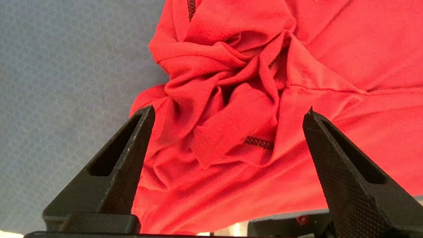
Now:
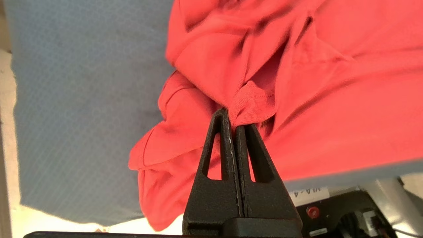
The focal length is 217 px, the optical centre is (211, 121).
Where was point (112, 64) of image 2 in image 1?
[102, 84]
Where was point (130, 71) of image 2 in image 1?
[123, 93]
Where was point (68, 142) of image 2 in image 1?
[51, 168]
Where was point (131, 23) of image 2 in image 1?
[123, 38]
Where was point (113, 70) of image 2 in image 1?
[102, 91]
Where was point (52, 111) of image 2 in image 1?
[31, 133]
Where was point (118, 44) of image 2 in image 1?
[109, 61]
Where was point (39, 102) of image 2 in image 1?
[16, 123]
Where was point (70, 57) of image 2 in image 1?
[53, 73]
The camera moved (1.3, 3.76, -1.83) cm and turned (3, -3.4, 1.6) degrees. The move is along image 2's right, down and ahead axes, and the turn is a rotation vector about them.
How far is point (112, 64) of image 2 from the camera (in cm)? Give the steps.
In image 1: (102, 84)
Lens distortion: small
With the camera's turn undone = (102, 84) rotated by (-3, 3.4, -1.6) degrees = (118, 99)
Disparity in y = 99 - 64 = 35 px
Pixels from centre = 99 - 121 = -22 px
Depth = (focal length * move down - pixels from centre * move ahead) / disparity = (217 * 3.76 - (-22) * (-1.83)) / 35 = (815.92 - 40.26) / 35 = 775.66 / 35 = 22.2 cm
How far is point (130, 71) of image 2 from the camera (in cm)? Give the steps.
In image 1: (123, 93)
Lens distortion: small
With the camera's turn undone = (123, 93) rotated by (-3, 3.4, -1.6) degrees = (137, 107)
Disparity in y = 107 - 71 = 36 px
Pixels from centre = 107 - 121 = -14 px
Depth = (focal length * move down - pixels from centre * move ahead) / disparity = (217 * 3.76 - (-14) * (-1.83)) / 36 = (815.92 - 25.62) / 36 = 790.3 / 36 = 22.0 cm
